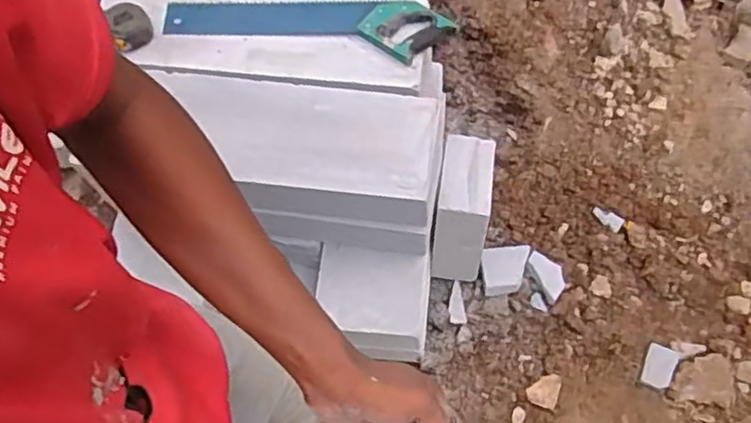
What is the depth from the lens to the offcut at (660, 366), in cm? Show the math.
Edges: (666, 347), (651, 387)
Physical size across the line of sight: about 10.0 cm
Apparent size = sqrt((666 - 651)^2 + (387 - 347)^2) = 43 px
Focal length: about 660 px
Depth = focal length * physical size / apparent size = 660 * 10.0 / 43 = 153.5 cm
